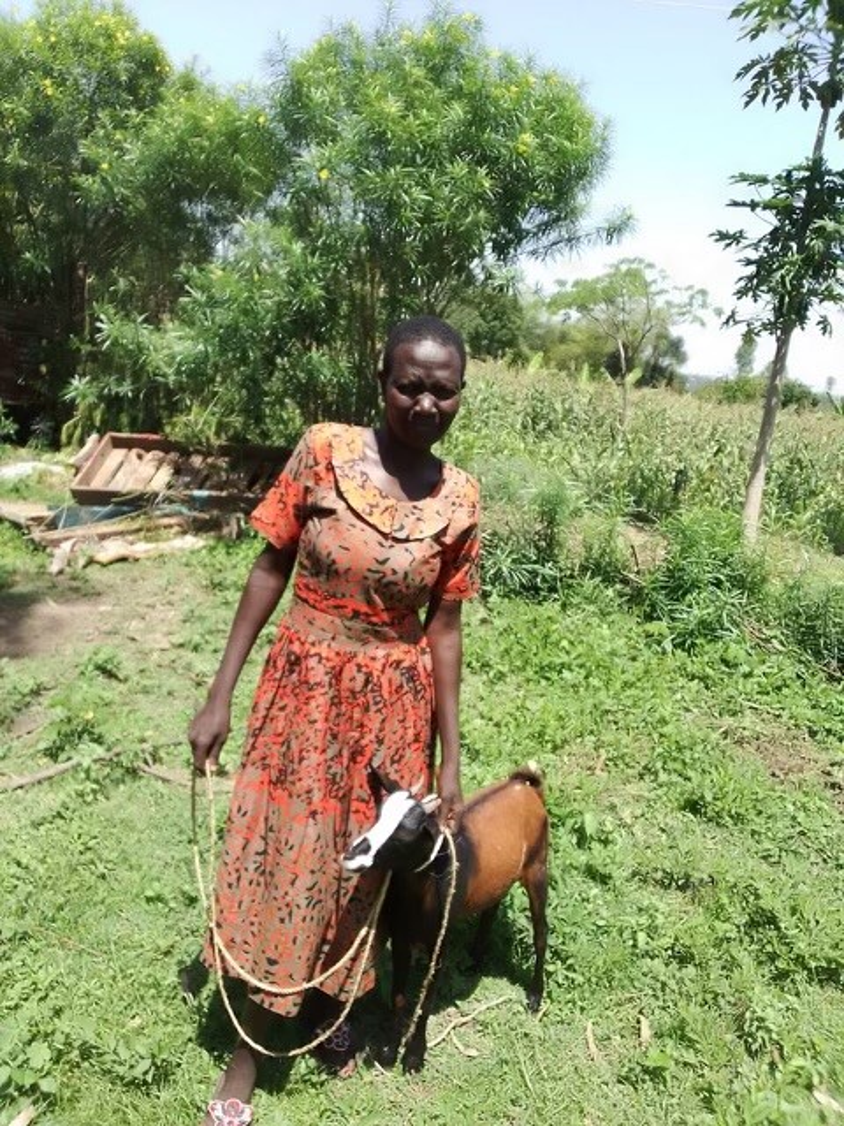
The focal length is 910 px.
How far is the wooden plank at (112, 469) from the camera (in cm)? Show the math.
Edges: (121, 448), (101, 487)
Real span: about 41.2 cm
Span in pixels = sqrt((121 - 101)^2 + (487 - 448)^2) = 44 px
Distance from the camera = focal length * real span / span in pixels = 910 * 41.2 / 44 = 852.1 cm
